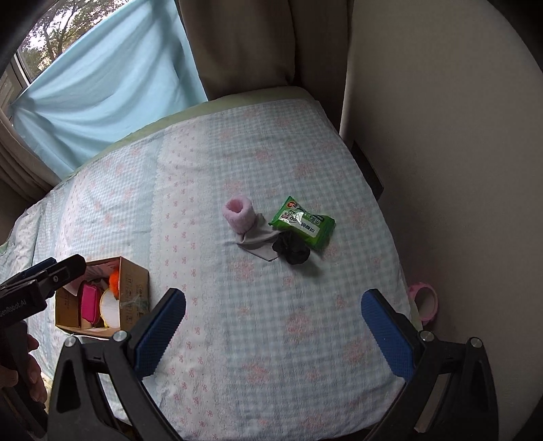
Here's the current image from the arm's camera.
Operator: Starting from the middle of the photo, should the arm slide left or right to avoid the cardboard box at x=132, y=276?
Options: left | right
Robot: right
Operator: Suppose the picture is shown in a mirror. Does the cardboard box at x=132, y=276 then appear on the right?
Options: no | yes
Robot: yes
